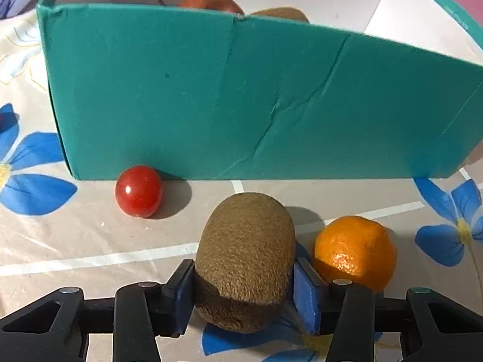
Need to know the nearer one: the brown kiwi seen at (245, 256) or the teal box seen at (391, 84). Between the brown kiwi seen at (245, 256) and the teal box seen at (391, 84), the one that comes first in depth is the brown kiwi.
